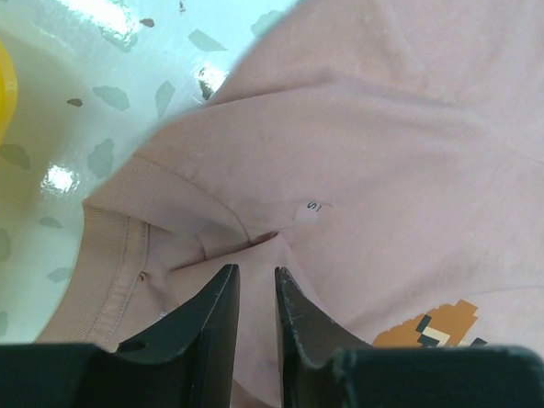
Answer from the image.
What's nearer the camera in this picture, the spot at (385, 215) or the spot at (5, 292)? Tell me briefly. The nearer one is the spot at (5, 292).
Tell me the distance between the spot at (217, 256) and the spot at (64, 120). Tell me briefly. I get 3.4 inches.
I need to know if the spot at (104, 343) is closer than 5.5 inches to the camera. No
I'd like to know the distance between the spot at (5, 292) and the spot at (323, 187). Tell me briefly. About 6.0 inches.
